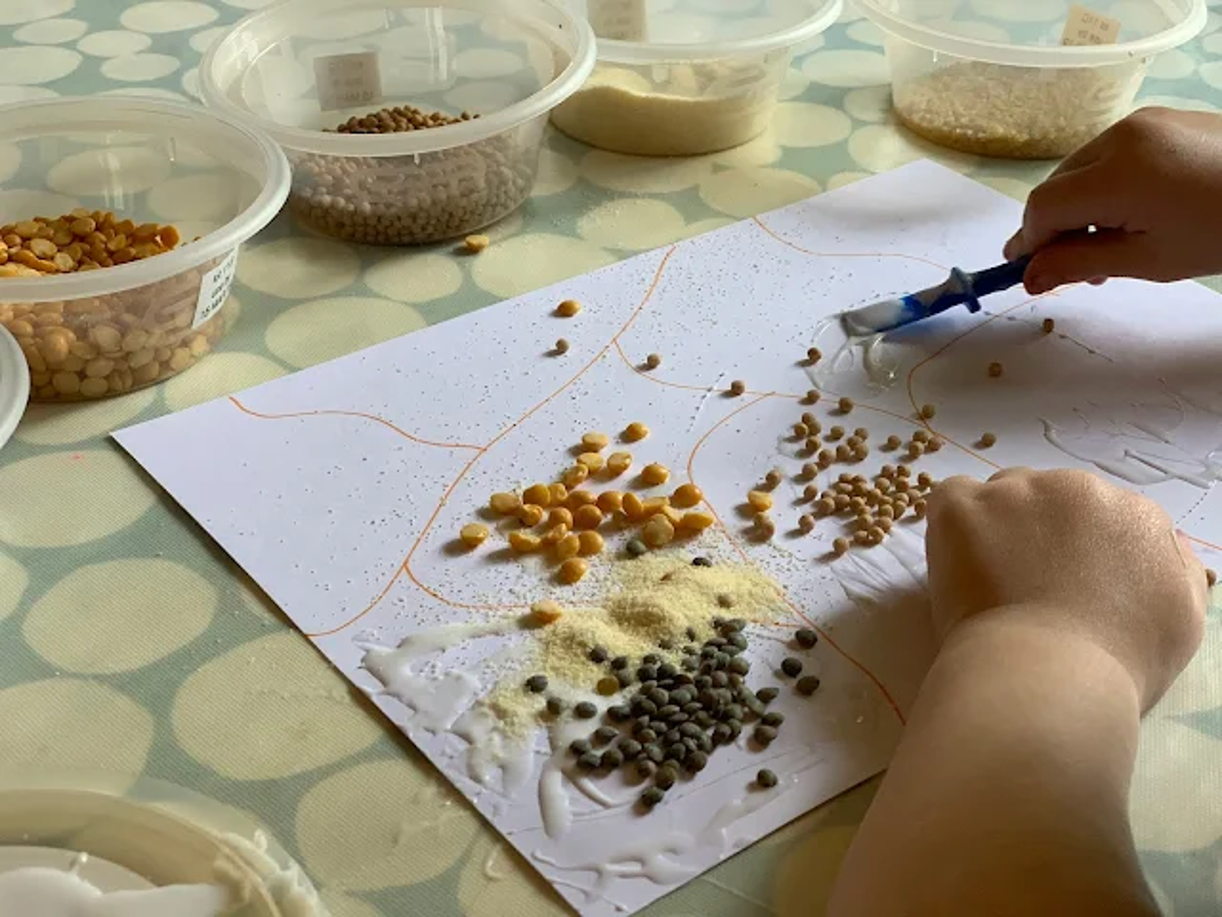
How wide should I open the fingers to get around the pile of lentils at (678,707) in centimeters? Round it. 6 cm
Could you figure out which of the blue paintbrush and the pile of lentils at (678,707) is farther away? the blue paintbrush
